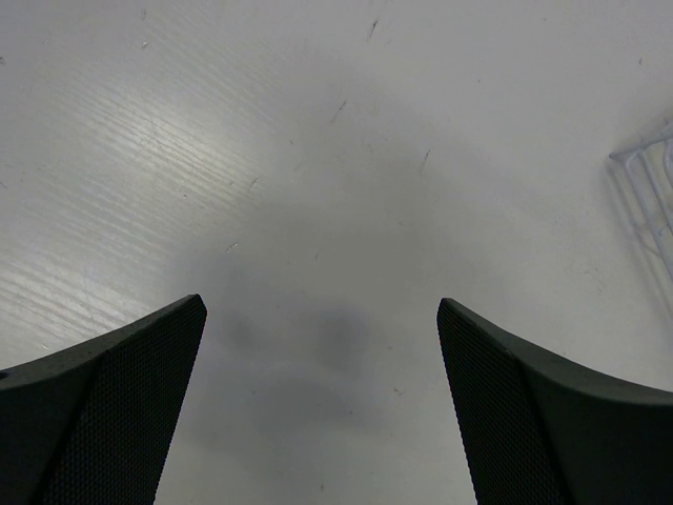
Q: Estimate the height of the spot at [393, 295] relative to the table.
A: around 0.0 centimetres
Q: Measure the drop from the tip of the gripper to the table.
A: around 9.6 centimetres
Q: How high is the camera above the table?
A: around 23.9 centimetres
